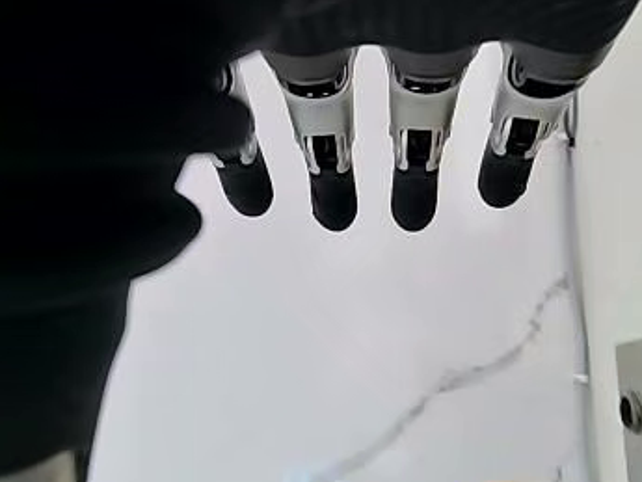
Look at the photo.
The z-distance from the camera to point (549,53) is 95 mm.
The z-distance from the camera to point (626,216) is 438 mm.
The z-distance from the camera to point (629,365) is 409 mm.
The z-distance from the camera to point (229,330) is 593 mm.
